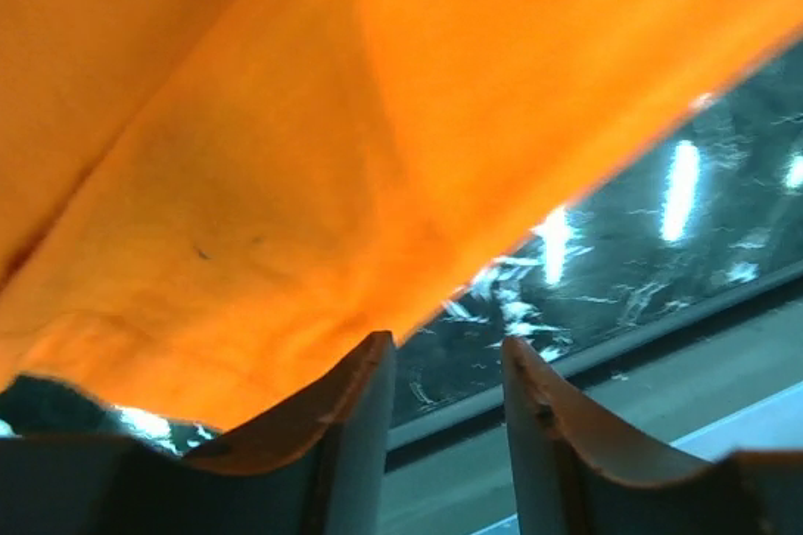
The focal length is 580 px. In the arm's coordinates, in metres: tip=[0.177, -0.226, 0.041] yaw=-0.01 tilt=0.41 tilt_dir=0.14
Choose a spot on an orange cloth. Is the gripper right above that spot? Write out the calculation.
Orange cloth: at (270, 124)
Spot straight below the gripper: (400, 252)
Error right in the image ≈ -0.027 m
Error up in the image ≈ 0.050 m
Image right, in the arm's axes = (cos(yaw), sin(yaw)) = (cos(-0.01), sin(-0.01)) = (1.000, -0.010)
Image up, in the arm's axes = (-sin(yaw), cos(yaw)) = (0.010, 1.000)
Move = error right · image right + error up · image up = -0.027 · (1.000, -0.010) + 0.050 · (0.010, 1.000) = (-0.026, 0.050) m
Target = tip + move = (0.177, -0.226) + (-0.026, 0.050) = (0.151, -0.176) m
Length of the move = √((-0.026)² + 0.050²) = 0.056 m
Lined up (within 0.02 m)? 0.056 ≥ 0.02, so no
